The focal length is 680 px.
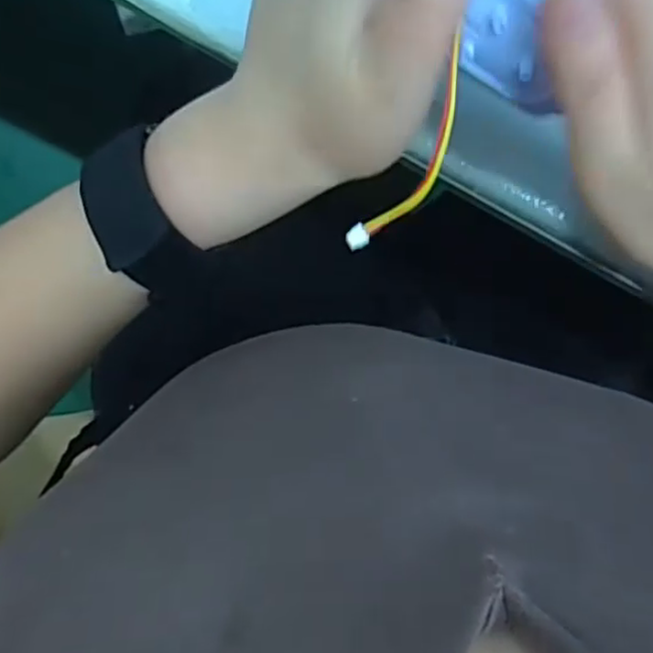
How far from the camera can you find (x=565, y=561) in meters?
0.159

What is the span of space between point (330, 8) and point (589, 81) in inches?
2.58

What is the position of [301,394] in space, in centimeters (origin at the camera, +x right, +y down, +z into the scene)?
(-0.5, 1.6, 17.9)

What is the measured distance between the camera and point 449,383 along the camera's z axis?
0.615 feet

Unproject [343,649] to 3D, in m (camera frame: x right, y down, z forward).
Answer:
(0.005, 0.060, 0.137)

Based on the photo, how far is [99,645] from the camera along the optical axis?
5.54 inches

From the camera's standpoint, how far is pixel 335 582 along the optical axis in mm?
147

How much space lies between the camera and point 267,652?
0.137m

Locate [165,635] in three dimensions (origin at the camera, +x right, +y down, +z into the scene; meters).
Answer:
(-0.029, 0.057, 0.140)

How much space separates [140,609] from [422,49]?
131mm

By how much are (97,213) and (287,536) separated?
0.110 m

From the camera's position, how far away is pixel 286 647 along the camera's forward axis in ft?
0.450

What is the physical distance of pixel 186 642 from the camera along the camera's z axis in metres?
0.139

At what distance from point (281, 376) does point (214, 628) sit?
6.2cm

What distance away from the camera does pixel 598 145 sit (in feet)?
0.508

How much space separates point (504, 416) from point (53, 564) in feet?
0.365

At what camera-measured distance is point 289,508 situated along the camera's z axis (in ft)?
0.523
